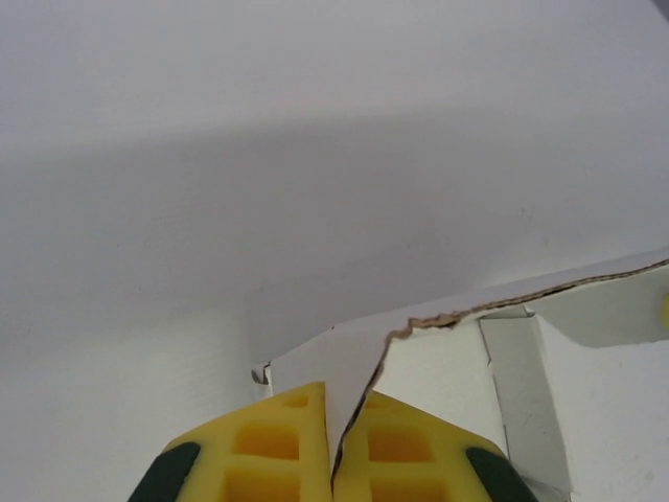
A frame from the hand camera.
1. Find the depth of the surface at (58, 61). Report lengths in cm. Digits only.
28.5
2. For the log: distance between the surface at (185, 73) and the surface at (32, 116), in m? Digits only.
0.105
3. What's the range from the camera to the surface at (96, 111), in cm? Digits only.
27.7
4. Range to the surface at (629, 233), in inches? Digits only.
13.8
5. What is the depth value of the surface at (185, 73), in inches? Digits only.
12.0
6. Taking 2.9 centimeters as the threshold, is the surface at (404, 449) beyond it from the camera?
yes
